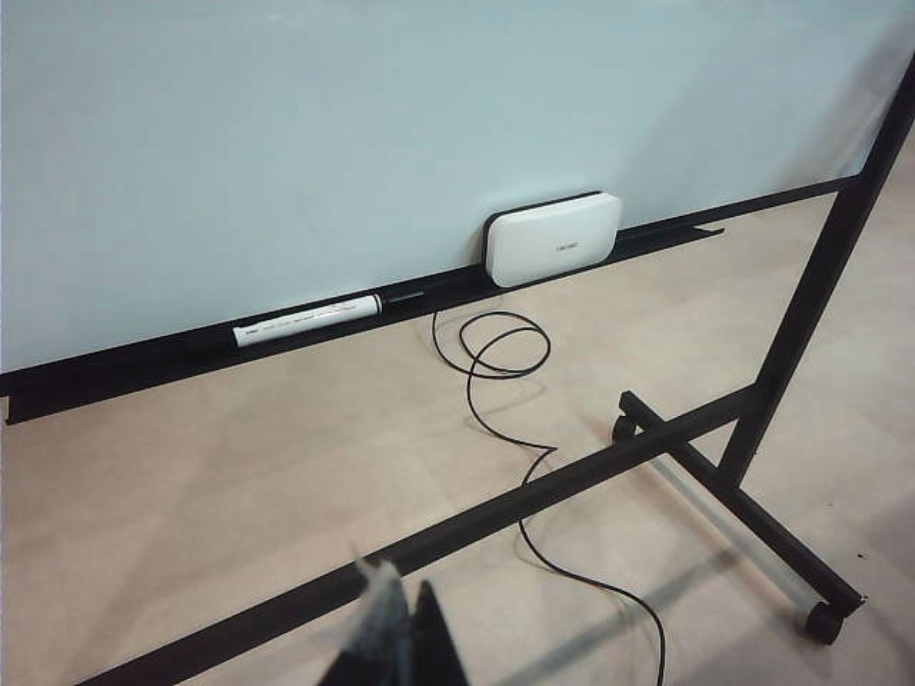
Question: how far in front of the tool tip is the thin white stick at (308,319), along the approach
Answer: Looks like 0.355 metres.

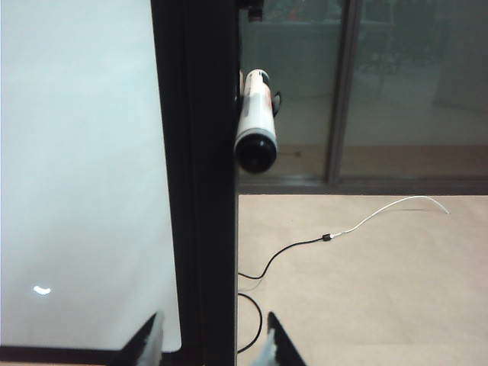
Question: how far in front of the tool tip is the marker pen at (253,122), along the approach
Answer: Looks like 0.060 metres.

